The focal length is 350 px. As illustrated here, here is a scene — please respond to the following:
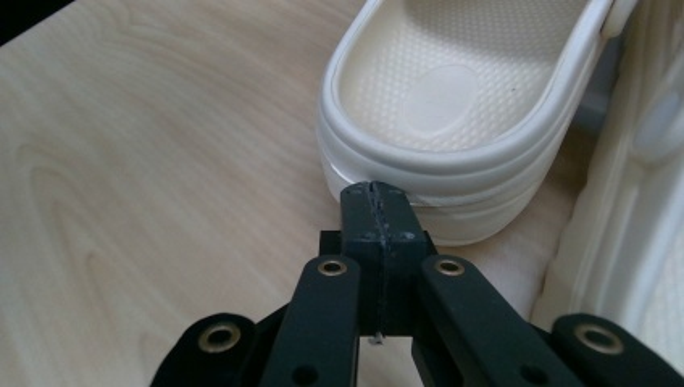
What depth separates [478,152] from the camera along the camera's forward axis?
3.48 inches

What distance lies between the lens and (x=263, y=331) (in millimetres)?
61

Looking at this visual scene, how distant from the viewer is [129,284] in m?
0.166

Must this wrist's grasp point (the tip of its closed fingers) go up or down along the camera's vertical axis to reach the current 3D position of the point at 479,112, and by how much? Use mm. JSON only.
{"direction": "up", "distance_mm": 34}

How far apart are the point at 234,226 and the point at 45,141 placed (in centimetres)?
16.3

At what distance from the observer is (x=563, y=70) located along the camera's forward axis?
93mm

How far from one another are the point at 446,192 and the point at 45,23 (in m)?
0.397

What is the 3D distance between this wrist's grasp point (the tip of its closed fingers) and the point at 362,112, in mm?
36

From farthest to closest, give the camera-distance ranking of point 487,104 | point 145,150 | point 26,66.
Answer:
1. point 26,66
2. point 145,150
3. point 487,104

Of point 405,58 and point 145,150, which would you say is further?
point 145,150

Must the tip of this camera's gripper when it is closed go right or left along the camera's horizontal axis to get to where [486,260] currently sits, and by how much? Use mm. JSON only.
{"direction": "right", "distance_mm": 50}

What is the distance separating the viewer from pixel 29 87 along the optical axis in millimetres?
266

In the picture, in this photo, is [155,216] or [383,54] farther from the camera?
[155,216]

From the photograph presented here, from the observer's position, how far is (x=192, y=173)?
0.194m

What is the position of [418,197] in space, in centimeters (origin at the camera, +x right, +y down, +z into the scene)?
(2.2, 0.1, 9.9)

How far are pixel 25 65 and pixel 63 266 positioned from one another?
21.0cm

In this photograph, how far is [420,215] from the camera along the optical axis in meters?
0.106

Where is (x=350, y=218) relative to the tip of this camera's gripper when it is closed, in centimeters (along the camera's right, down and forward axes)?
(-0.6, 0.0, -2.7)

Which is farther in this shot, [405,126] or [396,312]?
[405,126]

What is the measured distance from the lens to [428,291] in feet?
0.223

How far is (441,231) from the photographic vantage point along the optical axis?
11.3 centimetres

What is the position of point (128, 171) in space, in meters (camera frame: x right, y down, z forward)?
(-0.124, -0.012, 0.203)

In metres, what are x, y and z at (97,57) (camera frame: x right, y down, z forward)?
(-0.189, -0.106, 0.270)

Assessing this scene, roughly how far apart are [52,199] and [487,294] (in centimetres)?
24.1

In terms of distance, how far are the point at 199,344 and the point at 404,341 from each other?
92 mm

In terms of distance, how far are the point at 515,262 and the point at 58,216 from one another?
0.235m

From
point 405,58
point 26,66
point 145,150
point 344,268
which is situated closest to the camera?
point 344,268
